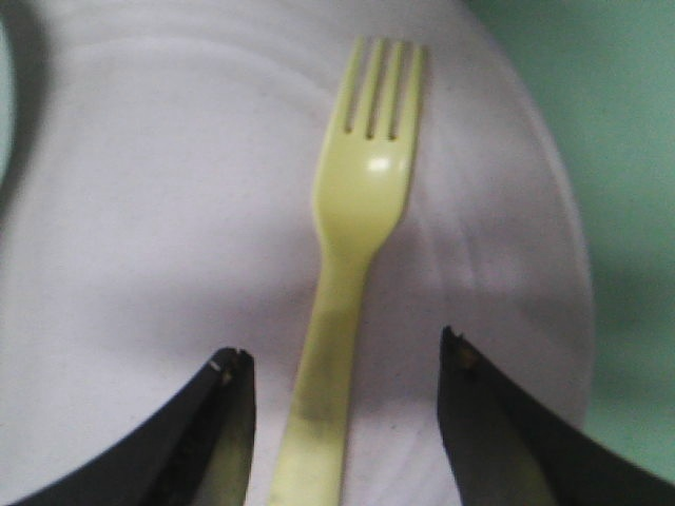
Point (514,446) sits 2.9 inches from the camera.
Seen from the camera, point (602,456) lies at a depth of 2.8 inches.
The distance between the lens and point (452,168) is 6.0 inches.
The estimated depth of point (236,297) from the camera is 6.2 inches.
